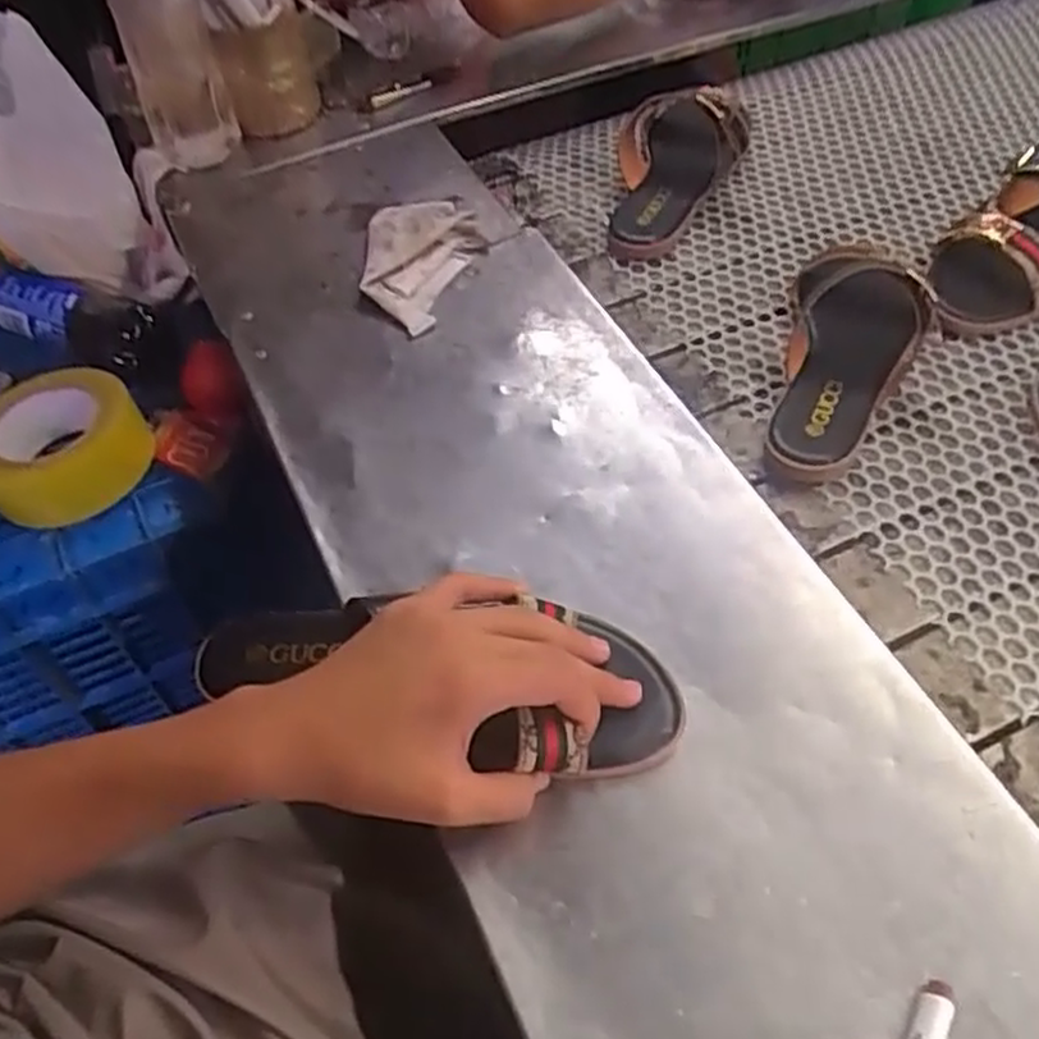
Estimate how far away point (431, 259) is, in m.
0.649
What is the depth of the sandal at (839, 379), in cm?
58.7
